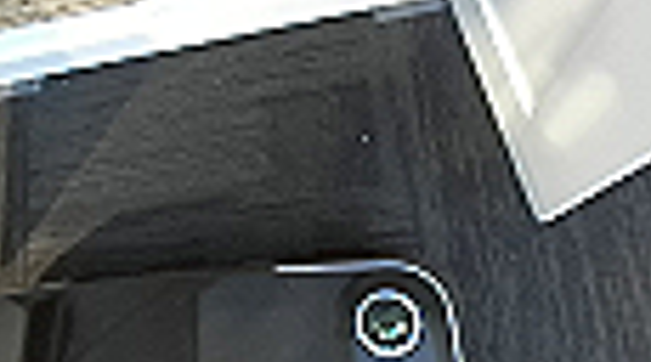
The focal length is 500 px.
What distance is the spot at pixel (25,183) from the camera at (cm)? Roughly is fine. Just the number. 81
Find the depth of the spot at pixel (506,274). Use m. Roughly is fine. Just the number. 0.69
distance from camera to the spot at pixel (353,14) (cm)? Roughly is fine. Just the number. 81
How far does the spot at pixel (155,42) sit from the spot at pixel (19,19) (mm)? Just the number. 212
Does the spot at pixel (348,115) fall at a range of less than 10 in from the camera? no
